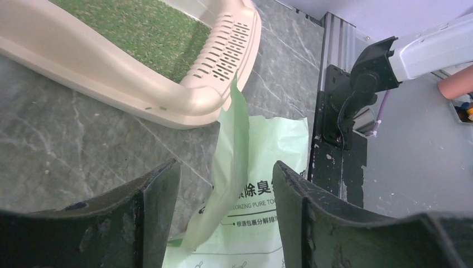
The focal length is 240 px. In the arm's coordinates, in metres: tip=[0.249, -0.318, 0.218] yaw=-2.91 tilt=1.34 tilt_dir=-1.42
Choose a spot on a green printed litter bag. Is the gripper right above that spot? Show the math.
Green printed litter bag: at (232, 234)
Where the gripper would land: (181, 209)
Gap right in the image ~ 0.036 m
Gap up in the image ~ -0.035 m
Image right, in the arm's axes = (cos(yaw), sin(yaw)) = (cos(-2.91), sin(-2.91)) = (-0.973, -0.230)
Image up, in the arm's axes = (-sin(yaw), cos(yaw)) = (0.230, -0.973)
Move = gap right * image right + gap up * image up = 0.036 * (-0.973, -0.230) + (-0.035) * (0.230, -0.973) = (-0.043, 0.026) m
Target = tip + move = (0.249, -0.318) + (-0.043, 0.026) = (0.206, -0.292) m
Length of the move = sqrt((-0.043)**2 + 0.026**2) = 0.050 m
Lined up (within 0.02 m)? 0.050 >= 0.02, so no
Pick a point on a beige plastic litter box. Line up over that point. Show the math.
Beige plastic litter box: at (48, 41)
Where the gripper would land: (181, 209)
Gap right in the image ~ -0.164 m
Gap up in the image ~ 0.138 m
Image right, in the arm's axes = (cos(yaw), sin(yaw)) = (cos(-2.91), sin(-2.91)) = (-0.973, -0.230)
Image up, in the arm's axes = (-sin(yaw), cos(yaw)) = (0.230, -0.973)
Move = gap right * image right + gap up * image up = -0.164 * (-0.973, -0.230) + 0.138 * (0.230, -0.973) = (0.191, -0.097) m
Target = tip + move = (0.249, -0.318) + (0.191, -0.097) = (0.440, -0.415) m
Length of the move = sqrt(0.191**2 + (-0.097)**2) = 0.214 m
Lined up already (within 0.02 m)? 0.214 >= 0.02, so no
